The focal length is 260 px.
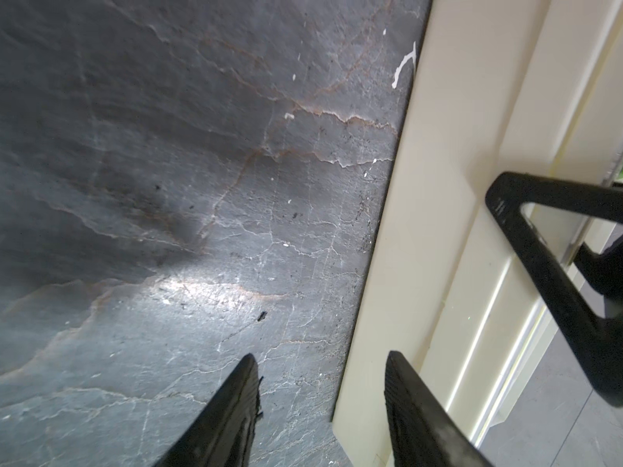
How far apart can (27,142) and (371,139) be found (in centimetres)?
13.4

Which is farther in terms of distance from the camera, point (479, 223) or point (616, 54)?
point (479, 223)

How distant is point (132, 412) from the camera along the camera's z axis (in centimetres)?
12.1

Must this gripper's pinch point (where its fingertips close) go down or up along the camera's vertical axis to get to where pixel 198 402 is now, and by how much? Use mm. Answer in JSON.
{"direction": "down", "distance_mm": 35}

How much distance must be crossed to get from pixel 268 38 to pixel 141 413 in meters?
0.159

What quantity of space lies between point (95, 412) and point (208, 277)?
65 mm

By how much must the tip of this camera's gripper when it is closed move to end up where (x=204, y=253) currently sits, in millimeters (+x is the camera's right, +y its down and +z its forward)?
(-49, -39, 16)

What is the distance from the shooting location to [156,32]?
0.079 m

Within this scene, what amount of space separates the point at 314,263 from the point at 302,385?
0.094 m

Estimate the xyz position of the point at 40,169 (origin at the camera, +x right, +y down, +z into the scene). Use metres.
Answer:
(-0.076, -0.017, 0.076)

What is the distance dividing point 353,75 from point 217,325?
13.0 centimetres

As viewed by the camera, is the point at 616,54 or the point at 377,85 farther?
the point at 377,85

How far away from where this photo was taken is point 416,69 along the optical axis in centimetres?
14.4

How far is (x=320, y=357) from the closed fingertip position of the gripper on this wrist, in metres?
0.102

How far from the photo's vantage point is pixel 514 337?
0.118 metres

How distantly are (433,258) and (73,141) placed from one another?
0.159 metres

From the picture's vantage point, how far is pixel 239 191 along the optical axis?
112mm

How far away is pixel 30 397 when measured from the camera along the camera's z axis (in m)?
0.097

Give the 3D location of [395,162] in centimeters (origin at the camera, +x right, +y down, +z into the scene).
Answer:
(5.3, -4.2, 15.9)

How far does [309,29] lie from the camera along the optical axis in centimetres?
10.3

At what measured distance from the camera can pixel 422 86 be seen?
0.140 metres

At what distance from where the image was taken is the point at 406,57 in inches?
5.37

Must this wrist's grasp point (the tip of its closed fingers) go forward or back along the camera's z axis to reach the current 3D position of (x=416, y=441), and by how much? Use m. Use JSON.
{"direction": "back", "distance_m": 0.027}

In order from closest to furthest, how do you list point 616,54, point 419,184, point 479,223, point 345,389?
point 616,54, point 479,223, point 419,184, point 345,389

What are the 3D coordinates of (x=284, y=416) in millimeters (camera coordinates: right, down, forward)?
(-19, 122, 191)

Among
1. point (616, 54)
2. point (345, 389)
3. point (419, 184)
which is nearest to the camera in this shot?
point (616, 54)
